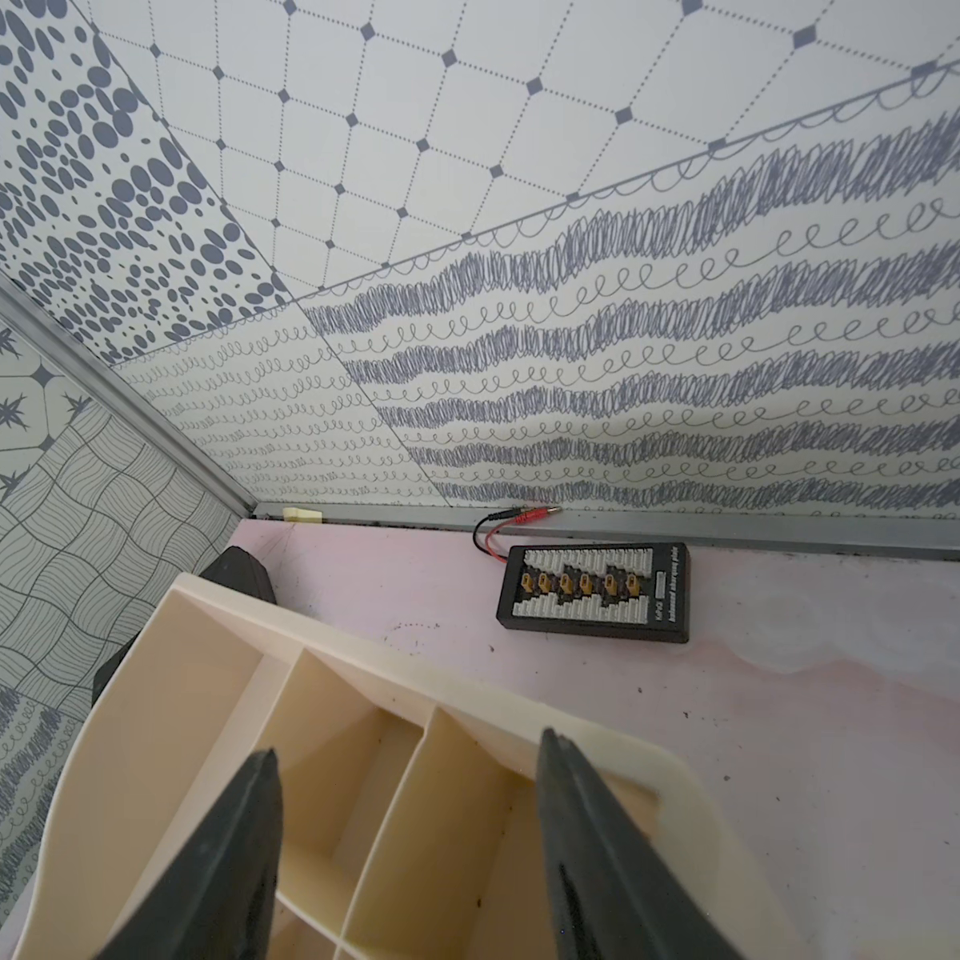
[INFO] required lateral move for the small black connector board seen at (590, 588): right
[INFO] gripper advance to level with the small black connector board: 27.3cm
